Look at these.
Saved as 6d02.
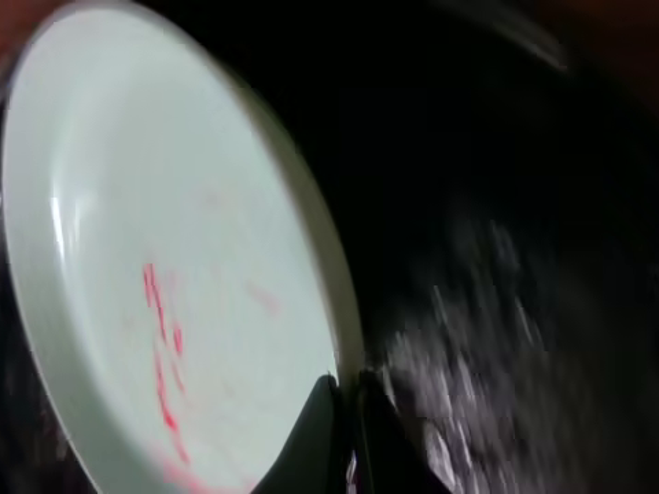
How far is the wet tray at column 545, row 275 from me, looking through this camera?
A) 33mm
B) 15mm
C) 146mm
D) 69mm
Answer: C
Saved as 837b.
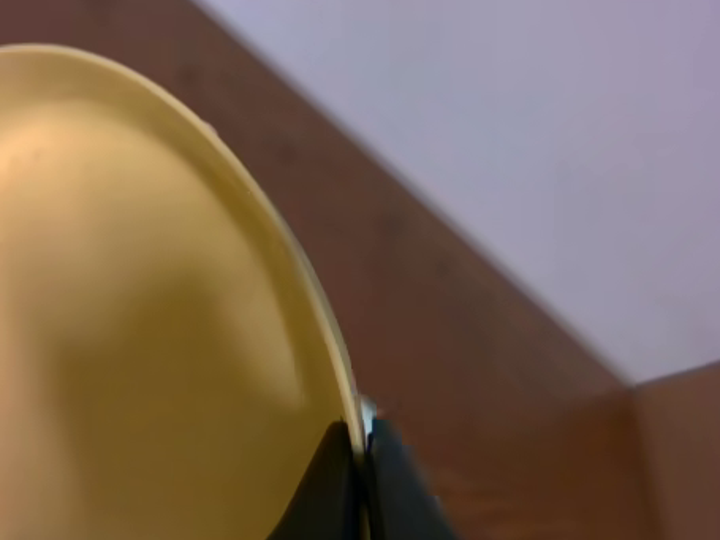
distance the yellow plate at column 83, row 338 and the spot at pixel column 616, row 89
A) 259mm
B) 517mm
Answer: B
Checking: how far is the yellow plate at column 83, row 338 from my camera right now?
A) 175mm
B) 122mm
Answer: B
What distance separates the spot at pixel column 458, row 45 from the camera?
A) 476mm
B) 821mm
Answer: A
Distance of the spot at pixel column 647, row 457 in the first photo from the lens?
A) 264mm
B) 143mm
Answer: B
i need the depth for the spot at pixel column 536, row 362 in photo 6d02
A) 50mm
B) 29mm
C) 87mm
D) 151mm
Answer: D
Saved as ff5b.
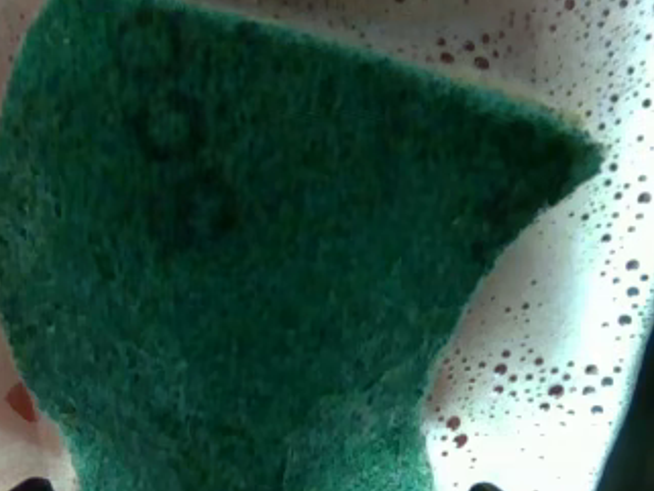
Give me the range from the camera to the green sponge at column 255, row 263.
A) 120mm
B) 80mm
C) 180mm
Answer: B
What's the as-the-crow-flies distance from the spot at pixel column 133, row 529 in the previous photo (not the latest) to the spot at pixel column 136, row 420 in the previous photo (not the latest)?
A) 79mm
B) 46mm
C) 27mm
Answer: C
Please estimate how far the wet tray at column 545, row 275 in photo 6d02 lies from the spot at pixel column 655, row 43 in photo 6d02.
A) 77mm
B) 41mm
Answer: A
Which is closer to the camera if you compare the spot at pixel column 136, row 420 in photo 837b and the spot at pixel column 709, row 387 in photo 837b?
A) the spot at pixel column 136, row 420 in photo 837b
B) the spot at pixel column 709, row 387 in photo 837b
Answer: A
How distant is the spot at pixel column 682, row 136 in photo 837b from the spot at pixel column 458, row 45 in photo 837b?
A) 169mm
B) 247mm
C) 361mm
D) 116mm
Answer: B
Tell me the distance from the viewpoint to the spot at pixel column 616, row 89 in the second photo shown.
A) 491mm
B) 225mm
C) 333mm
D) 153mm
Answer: A
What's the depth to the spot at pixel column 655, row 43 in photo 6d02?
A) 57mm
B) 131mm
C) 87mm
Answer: B
